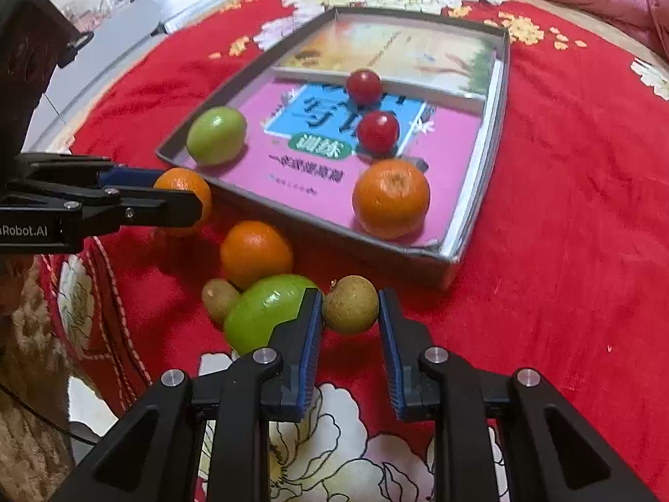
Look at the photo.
How wide is the brown fruit from the gripper's point of view in cm? Answer: 2.1
Find the distance between the brown fruit and the camera. Give it in cm. Answer: 10.6
Estimate the camera's range to the blanket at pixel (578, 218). Give it in cm. Answer: 15.9
